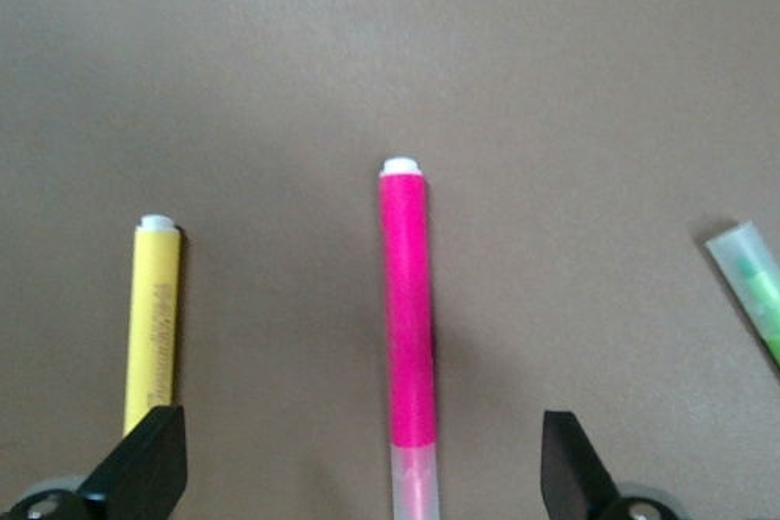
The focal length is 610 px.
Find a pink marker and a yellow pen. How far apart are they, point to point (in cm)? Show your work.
Pink marker: at (400, 186), depth ~ 20.7 cm
Yellow pen: at (156, 238), depth ~ 22.1 cm
Gap across the image ~ 9.1 cm
Depth gap = 22.1 - 20.7 = 1.4 cm
Distance = sqrt(gap across the image**2 + depth gap**2) = sqrt(9.1**2 + 1.4**2) = 9.2 cm
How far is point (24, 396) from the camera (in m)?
0.234
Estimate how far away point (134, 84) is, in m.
0.241
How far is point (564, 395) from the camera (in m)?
0.203
